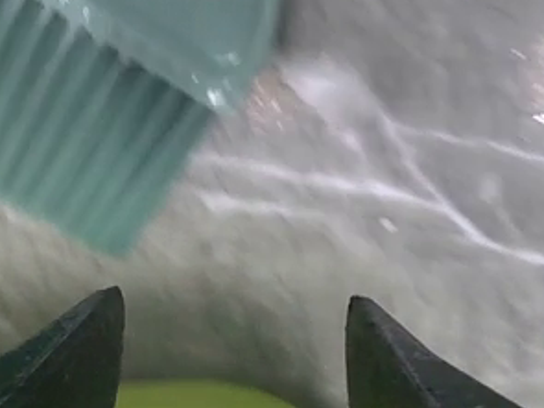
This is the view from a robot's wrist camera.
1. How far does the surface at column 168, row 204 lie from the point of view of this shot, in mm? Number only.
203
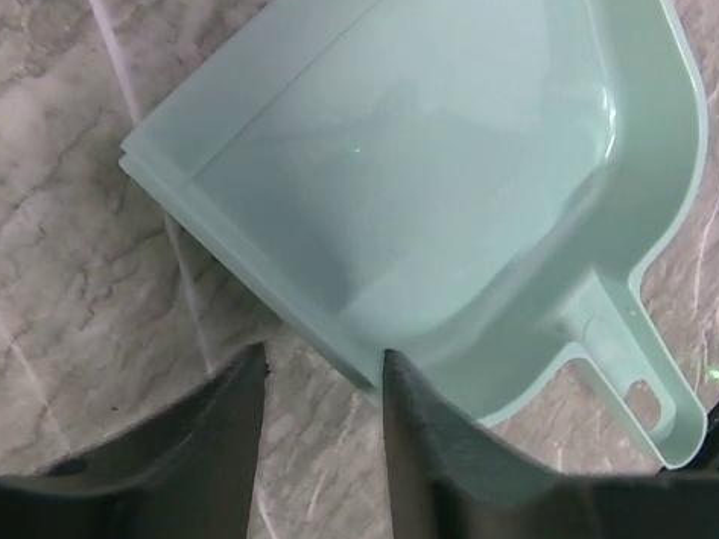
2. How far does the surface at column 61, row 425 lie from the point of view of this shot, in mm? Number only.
140
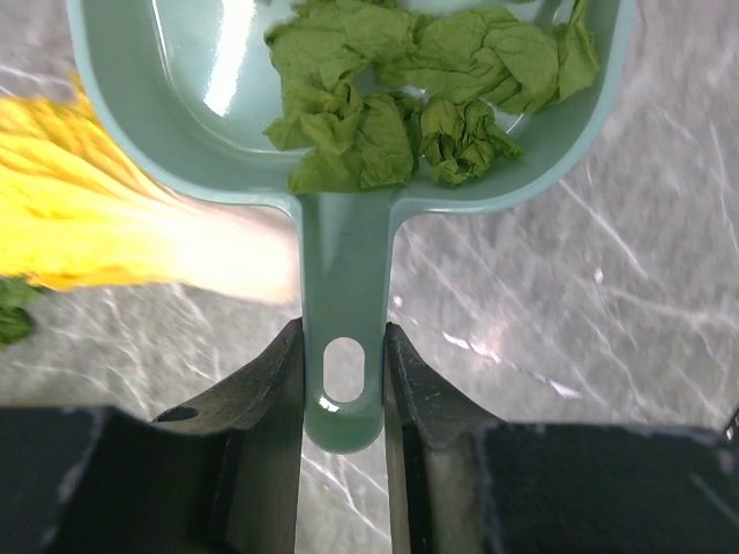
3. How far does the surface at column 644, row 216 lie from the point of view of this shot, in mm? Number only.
307
